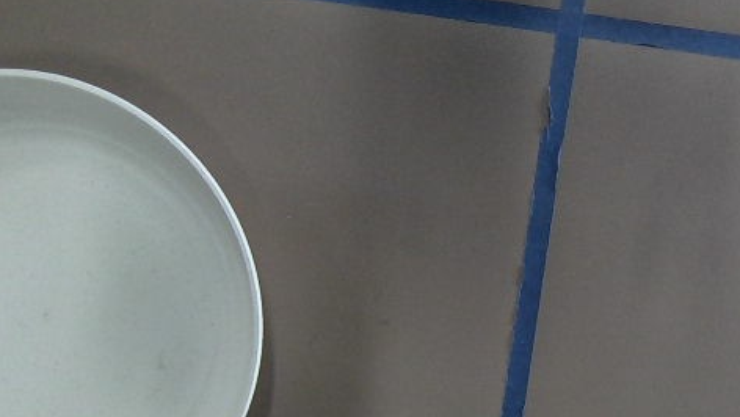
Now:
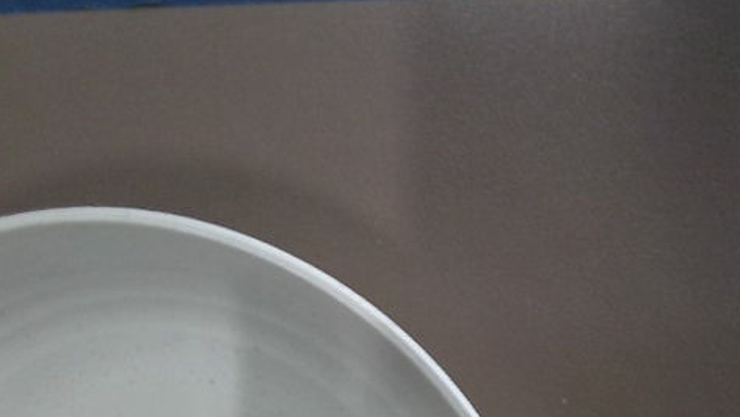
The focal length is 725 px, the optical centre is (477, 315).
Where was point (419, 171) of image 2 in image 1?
[223, 82]
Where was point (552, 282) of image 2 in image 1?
[289, 152]
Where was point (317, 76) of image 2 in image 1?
[171, 21]
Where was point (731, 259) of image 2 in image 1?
[381, 152]
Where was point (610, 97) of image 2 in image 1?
[328, 58]
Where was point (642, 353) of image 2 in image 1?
[332, 196]
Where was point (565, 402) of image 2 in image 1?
[289, 217]
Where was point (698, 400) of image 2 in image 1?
[358, 224]
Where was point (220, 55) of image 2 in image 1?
[117, 0]
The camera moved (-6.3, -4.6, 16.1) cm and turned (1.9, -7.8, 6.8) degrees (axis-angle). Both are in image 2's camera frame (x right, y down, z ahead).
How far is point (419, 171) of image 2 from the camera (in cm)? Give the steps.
Match in image 1: (223, 82)
Lens distortion: small
With the camera's turn undone = (223, 82) rotated by (-1.9, 7.8, -6.8) degrees = (308, 141)
Shift in x = 308 - 419 = -111 px
Pixels from centre = 308 - 477 = -169 px
Depth = (focal length · move right - pixels from centre · move ahead) / shift = (725 · (-6.3) - (-169) · 16.1) / (-111) = (-4567.5 - (-2720.9)) / (-111) = -1846.6 / (-111) = 16.6 cm
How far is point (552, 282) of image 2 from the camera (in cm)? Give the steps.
Match in image 1: (289, 152)
Lens distortion: small
With the camera's turn undone = (289, 152) rotated by (-1.9, 7.8, -6.8) degrees = (376, 198)
Shift in x = 376 - 552 = -176 px
Pixels from centre = 376 - 477 = -101 px
Depth = (focal length · move right - pixels from centre · move ahead) / shift = (725 · (-6.3) - (-101) · 16.1) / (-176) = (-4567.5 - (-1626.1)) / (-176) = -2941.4 / (-176) = 16.7 cm
